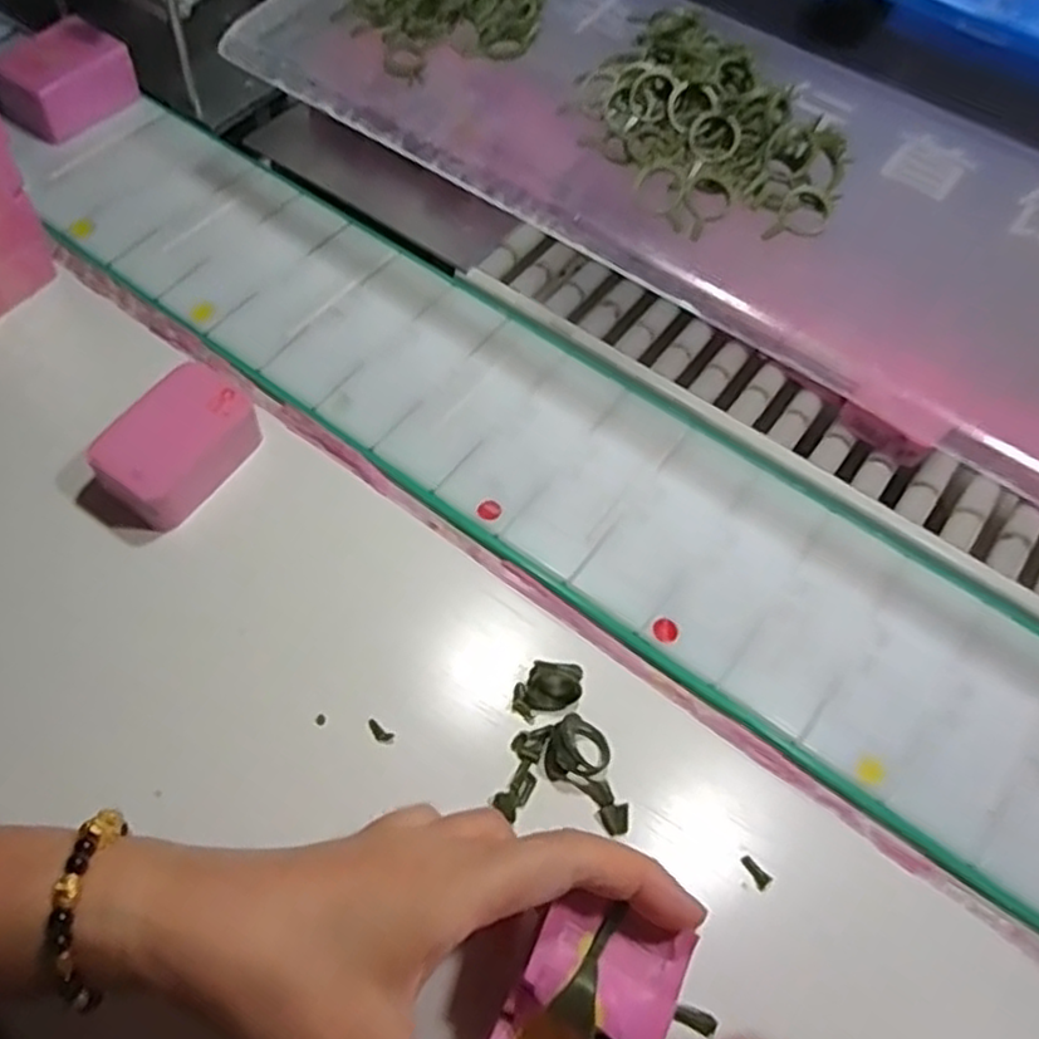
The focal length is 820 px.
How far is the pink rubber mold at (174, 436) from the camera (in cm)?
38.3
